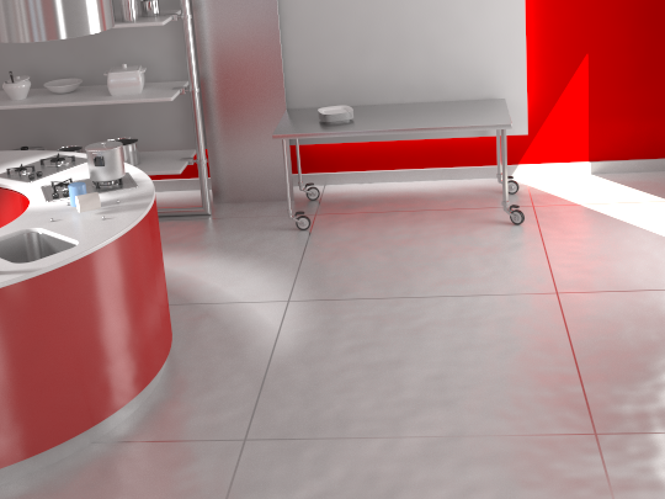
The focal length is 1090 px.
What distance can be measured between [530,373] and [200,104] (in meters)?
3.35

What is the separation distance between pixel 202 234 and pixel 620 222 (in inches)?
109

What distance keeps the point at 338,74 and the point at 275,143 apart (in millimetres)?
673

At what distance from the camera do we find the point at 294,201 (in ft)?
26.1

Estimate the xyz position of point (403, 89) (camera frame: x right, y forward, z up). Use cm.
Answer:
(50, 767, 113)

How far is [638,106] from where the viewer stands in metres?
7.86

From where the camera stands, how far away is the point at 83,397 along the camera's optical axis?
4774 mm

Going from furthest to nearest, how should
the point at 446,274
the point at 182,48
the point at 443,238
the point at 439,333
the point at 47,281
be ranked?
the point at 182,48 → the point at 443,238 → the point at 446,274 → the point at 439,333 → the point at 47,281

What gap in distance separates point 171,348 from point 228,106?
2.51 metres

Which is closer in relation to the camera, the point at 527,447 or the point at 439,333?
the point at 527,447

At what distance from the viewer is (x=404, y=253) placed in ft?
22.4

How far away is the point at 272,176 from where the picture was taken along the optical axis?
26.0ft

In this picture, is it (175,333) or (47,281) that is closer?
(47,281)

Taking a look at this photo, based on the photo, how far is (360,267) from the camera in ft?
21.8

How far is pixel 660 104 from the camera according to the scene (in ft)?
25.7

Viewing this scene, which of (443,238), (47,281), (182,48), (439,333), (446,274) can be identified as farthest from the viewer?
(182,48)

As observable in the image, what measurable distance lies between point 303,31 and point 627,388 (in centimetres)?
368

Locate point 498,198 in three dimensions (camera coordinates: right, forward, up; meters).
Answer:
(1.16, 7.67, 0.36)

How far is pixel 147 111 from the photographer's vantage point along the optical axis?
25.9 feet

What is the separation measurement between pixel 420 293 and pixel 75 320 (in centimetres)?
221

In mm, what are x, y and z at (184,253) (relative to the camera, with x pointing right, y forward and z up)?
(-960, 7091, -22)

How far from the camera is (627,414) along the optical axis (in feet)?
15.8

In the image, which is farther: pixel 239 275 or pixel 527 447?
pixel 239 275
